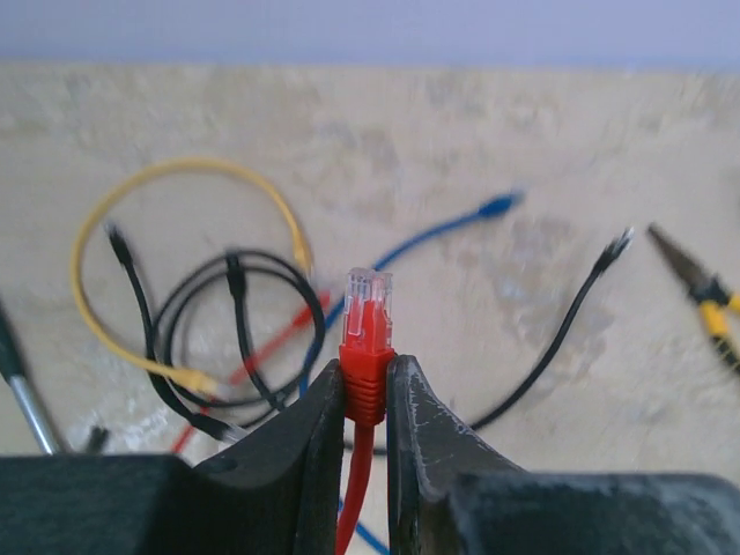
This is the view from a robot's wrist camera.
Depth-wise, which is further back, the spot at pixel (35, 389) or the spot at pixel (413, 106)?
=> The spot at pixel (413, 106) is farther.
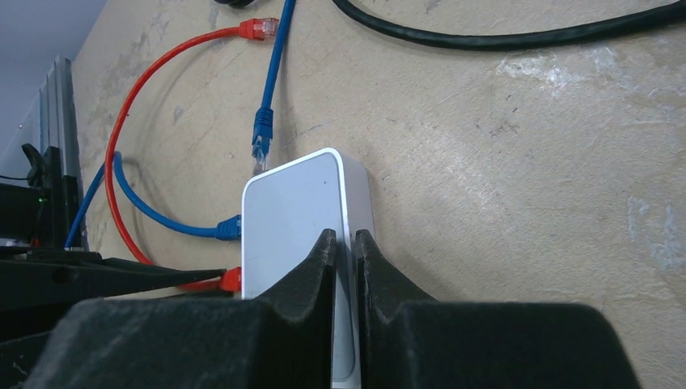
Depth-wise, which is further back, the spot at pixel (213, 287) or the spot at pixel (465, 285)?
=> The spot at pixel (213, 287) is farther.
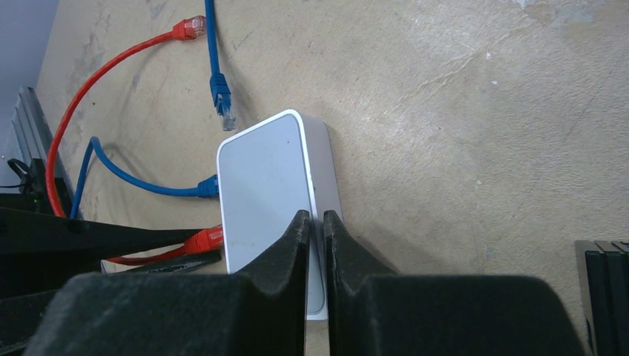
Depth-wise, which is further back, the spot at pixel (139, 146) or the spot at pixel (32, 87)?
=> The spot at pixel (32, 87) is farther.
